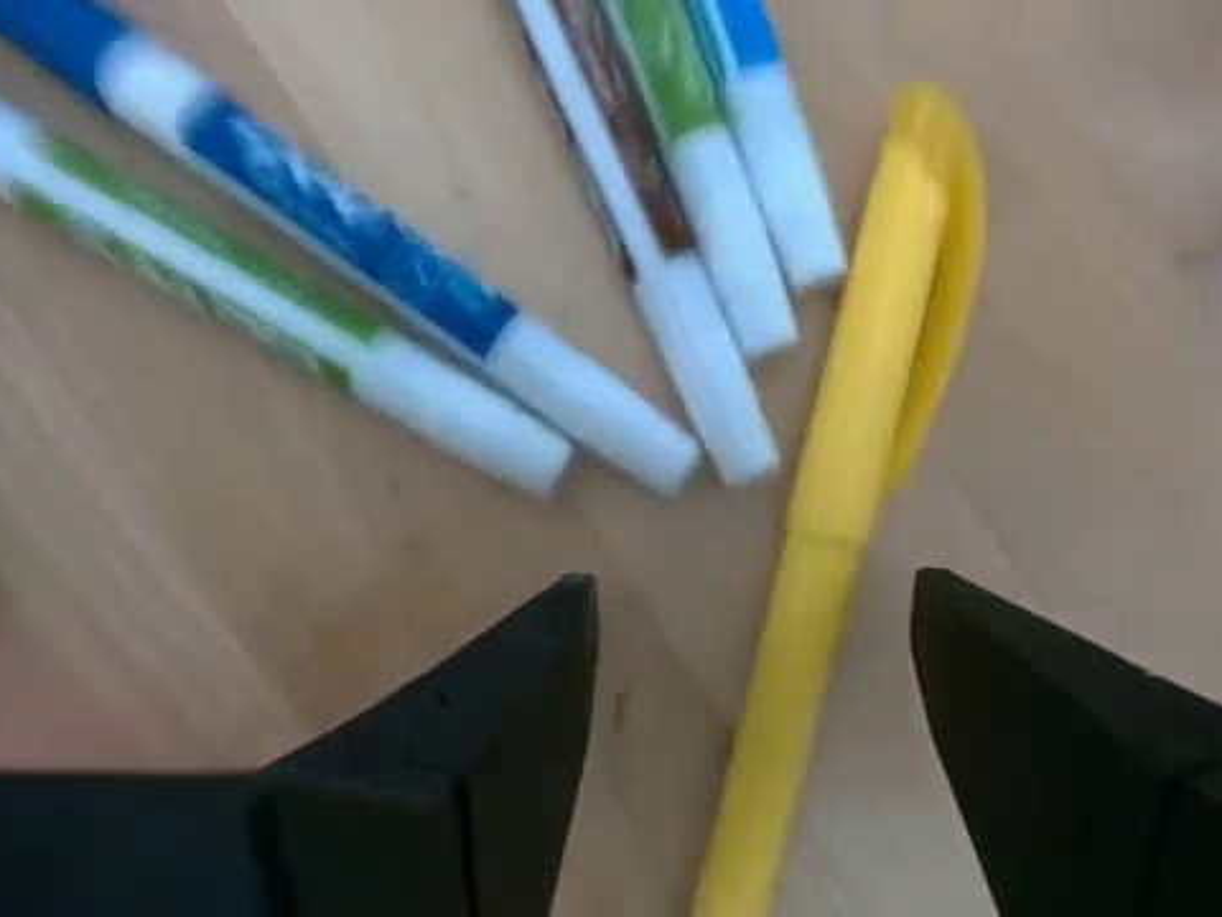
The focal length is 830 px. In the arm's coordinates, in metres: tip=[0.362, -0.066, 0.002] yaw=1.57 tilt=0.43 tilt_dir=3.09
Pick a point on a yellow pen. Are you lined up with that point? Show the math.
Yellow pen: pixel (831, 551)
Where the gripper would land: (747, 599)
Error right in the picture ~ 0.010 m
Error up in the picture ~ 0.007 m
Picture right, in the arm's axes = (cos(yaw), sin(yaw)) = (cos(1.57), sin(1.57)) = (0.001, 1.000)
Picture up, in the arm's axes = (-sin(yaw), cos(yaw)) = (-1.000, 0.001)
Move = error right * picture right + error up * picture up = 0.010 * (0.001, 1.000) + 0.007 * (-1.000, 0.001) = (-0.007, 0.010) m
Goal = tip + move = (0.362, -0.066) + (-0.007, 0.010) = (0.355, -0.056) m
Length of the move = sqrt((-0.007)**2 + 0.010**2) = 0.012 m
Lined up (within 0.02 m)? 0.012 < 0.02, so yes
